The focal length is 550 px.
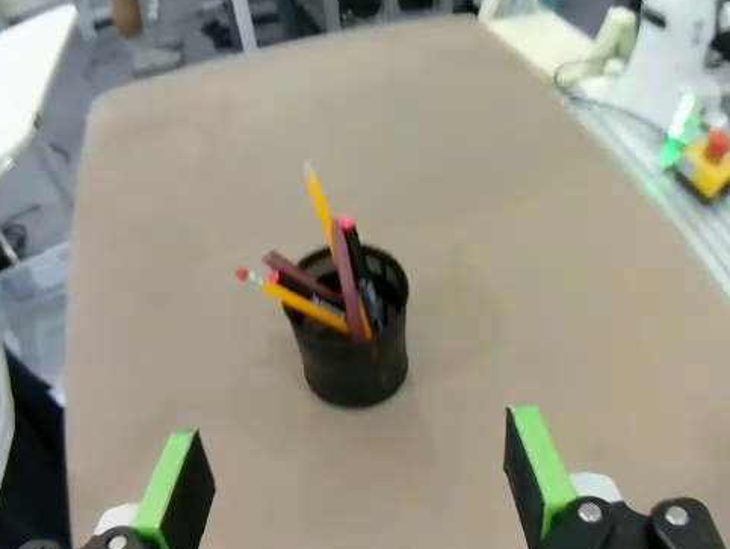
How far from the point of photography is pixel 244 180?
0.572 metres

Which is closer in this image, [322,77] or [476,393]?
[476,393]

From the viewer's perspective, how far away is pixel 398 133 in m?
0.607

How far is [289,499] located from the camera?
364mm

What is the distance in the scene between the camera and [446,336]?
1.445 ft

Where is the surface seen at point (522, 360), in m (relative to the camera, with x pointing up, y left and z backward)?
(-0.068, -0.126, -0.423)

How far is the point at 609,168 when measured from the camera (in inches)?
21.93

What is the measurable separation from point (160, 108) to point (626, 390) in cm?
64.1

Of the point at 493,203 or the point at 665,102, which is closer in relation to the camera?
the point at 493,203

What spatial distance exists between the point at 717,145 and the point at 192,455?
2.582 feet

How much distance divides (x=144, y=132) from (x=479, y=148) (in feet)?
1.361

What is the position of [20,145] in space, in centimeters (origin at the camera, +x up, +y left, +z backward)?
(19.0, 50.2, -67.8)

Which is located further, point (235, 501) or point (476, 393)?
point (476, 393)

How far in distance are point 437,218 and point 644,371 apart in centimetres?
23.7

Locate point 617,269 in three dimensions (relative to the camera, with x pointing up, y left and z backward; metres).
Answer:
(0.005, -0.233, -0.471)

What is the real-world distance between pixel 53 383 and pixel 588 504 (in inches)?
67.33

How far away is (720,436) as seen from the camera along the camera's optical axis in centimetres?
36.4

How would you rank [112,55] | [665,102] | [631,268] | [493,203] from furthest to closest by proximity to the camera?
1. [112,55]
2. [665,102]
3. [493,203]
4. [631,268]

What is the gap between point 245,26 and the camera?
2155 mm

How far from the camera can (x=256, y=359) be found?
0.437 meters

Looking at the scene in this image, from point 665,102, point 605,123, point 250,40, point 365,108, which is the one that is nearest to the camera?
point 365,108

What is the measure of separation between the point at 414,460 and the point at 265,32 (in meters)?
2.550

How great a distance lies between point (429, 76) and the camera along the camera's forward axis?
0.682 m
